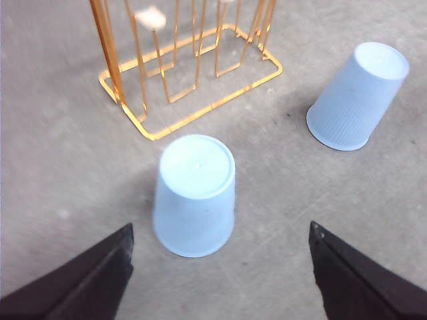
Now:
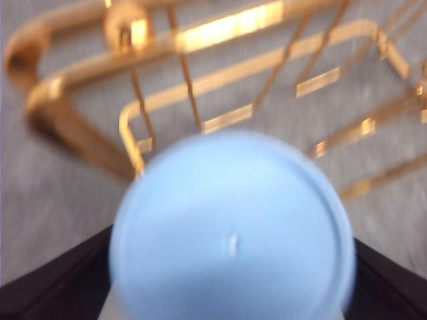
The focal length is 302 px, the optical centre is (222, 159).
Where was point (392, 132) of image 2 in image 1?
[250, 69]
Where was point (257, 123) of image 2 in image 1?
[176, 72]
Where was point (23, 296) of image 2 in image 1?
on the gripper
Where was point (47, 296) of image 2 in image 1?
on the gripper
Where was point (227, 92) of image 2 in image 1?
[157, 61]
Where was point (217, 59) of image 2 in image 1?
[148, 48]
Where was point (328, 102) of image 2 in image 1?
[213, 60]
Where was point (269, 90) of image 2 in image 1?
[180, 58]
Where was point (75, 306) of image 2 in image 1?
on the gripper
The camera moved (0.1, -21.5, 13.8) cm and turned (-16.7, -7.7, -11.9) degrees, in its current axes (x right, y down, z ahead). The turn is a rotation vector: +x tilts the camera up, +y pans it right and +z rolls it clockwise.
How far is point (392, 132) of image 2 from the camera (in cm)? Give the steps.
Same point in image 1: (250, 69)
Lens distortion: small
Corrected for the turn = (250, 69) rotated by (16.7, 7.7, 11.9) degrees = (330, -29)
Shift in y = -29 − 132 = -161 px
Pixels from centre = -29 − 159 = -188 px
Depth = (focal length × move down − pixels from centre × move ahead) ÷ shift = (302 × (-21.5) − (-188) × 13.8) ÷ (-161) = (-6493 − (-2594.4)) ÷ (-161) = -3898.6 ÷ (-161) = 24.2 cm
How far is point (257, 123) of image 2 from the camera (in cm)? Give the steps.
Same point in image 1: (176, 72)
Lens distortion: small
Corrected for the turn = (176, 72) rotated by (16.7, 7.7, 11.9) degrees = (245, -38)
Shift in y = -38 − 123 = -161 px
Pixels from centre = -38 − 159 = -197 px
Depth = (focal length × move down − pixels from centre × move ahead) ÷ shift = (302 × (-21.5) − (-197) × 13.8) ÷ (-161) = (-6493 − (-2718.6)) ÷ (-161) = -3774.4 ÷ (-161) = 23.4 cm
